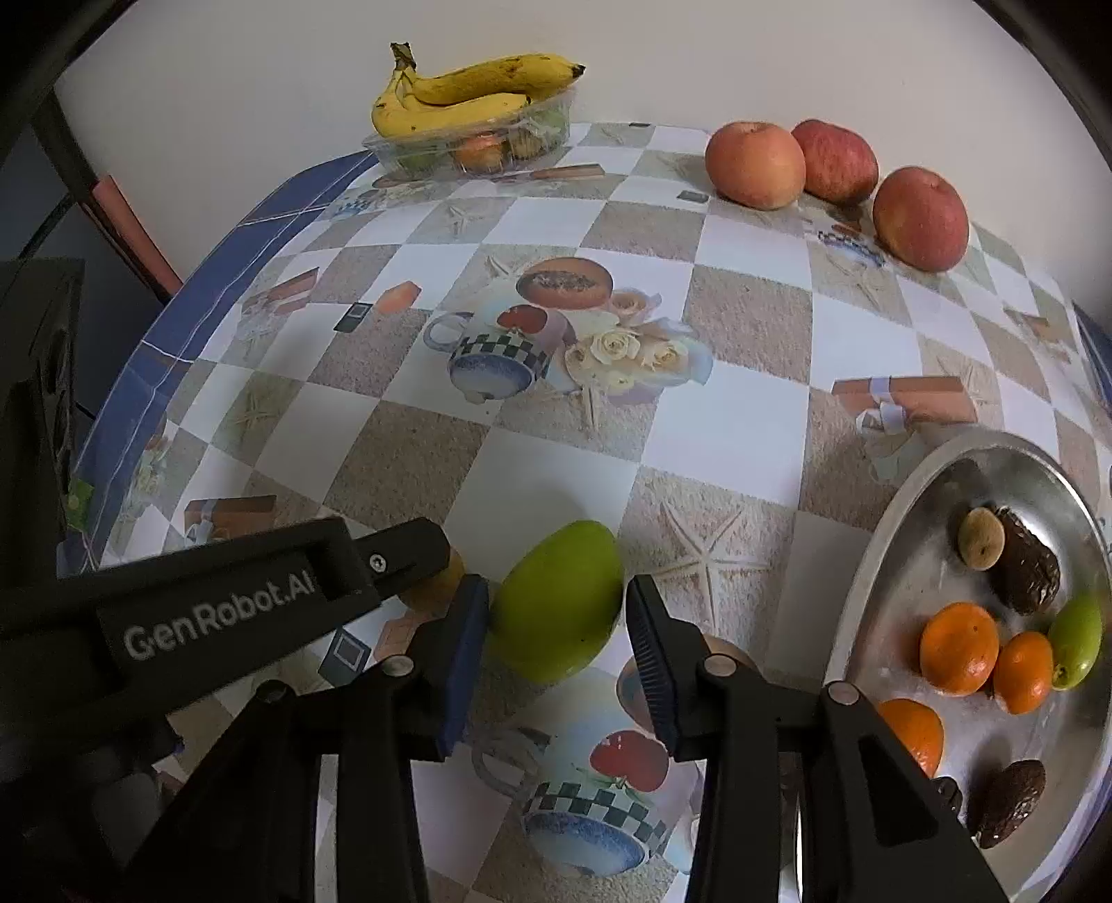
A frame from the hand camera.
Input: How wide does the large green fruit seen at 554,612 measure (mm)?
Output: 47 mm
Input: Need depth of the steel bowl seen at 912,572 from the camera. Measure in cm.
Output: 12.0 cm
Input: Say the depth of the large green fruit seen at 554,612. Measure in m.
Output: 0.112 m
